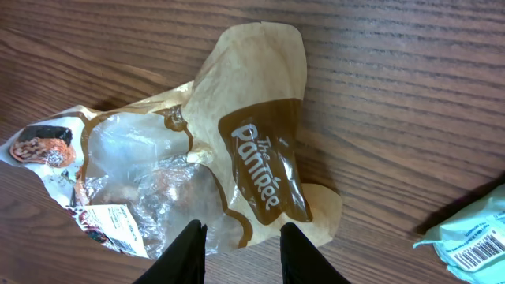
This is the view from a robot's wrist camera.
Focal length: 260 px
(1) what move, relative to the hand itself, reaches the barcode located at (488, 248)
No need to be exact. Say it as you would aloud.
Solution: right: one hundred thirty-seven millimetres, down: forty-seven millimetres and forward: thirty-seven millimetres
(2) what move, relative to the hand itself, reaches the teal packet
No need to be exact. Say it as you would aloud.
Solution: right: one hundred twenty-eight millimetres, down: forty-four millimetres and forward: forty-one millimetres
